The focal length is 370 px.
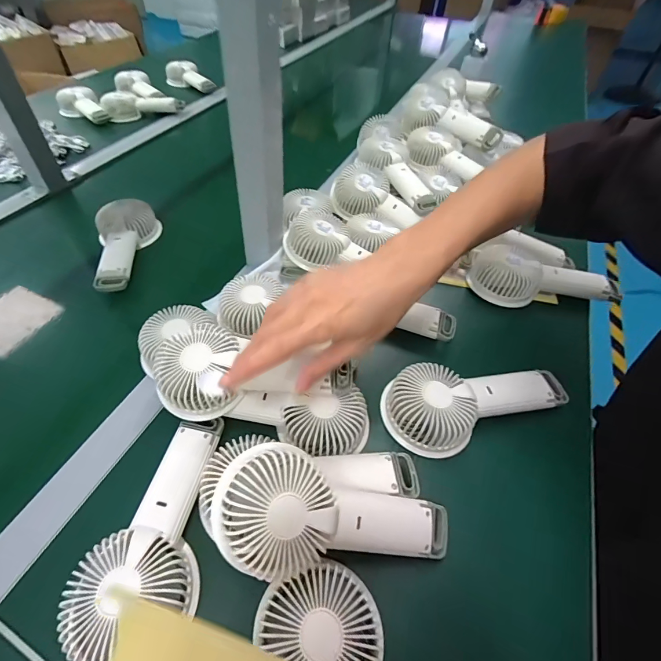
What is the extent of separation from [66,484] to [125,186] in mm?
608

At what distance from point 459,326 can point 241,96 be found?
14.74 inches

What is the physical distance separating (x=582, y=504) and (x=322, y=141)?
1929 mm

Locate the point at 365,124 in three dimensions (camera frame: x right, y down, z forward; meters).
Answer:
(0.062, -0.379, 0.663)

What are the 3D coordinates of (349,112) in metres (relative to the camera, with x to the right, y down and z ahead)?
(0.088, -1.114, 1.831)

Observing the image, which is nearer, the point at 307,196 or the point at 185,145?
the point at 307,196

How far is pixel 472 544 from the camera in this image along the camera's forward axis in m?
0.34

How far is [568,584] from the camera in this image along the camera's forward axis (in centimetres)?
32.2

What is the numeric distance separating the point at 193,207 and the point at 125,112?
0.43 meters

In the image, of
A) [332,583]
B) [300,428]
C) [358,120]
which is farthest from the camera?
[358,120]

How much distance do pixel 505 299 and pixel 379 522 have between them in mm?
334

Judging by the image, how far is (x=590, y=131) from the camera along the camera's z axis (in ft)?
1.11

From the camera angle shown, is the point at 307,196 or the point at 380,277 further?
the point at 307,196

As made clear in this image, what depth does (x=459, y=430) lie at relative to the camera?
0.35 m

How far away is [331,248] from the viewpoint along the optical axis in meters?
0.47

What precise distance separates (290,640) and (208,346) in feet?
0.73

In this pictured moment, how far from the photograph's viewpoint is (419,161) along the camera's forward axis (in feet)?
2.04

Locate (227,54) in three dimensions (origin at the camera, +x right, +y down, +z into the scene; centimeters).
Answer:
(-9.5, -25.3, 31.8)

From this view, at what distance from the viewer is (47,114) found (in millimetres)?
846

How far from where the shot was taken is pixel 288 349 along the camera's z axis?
0.881 ft

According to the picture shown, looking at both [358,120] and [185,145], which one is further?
[358,120]

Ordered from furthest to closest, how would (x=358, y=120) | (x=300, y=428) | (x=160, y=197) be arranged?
(x=358, y=120)
(x=160, y=197)
(x=300, y=428)

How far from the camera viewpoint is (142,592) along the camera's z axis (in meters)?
0.25
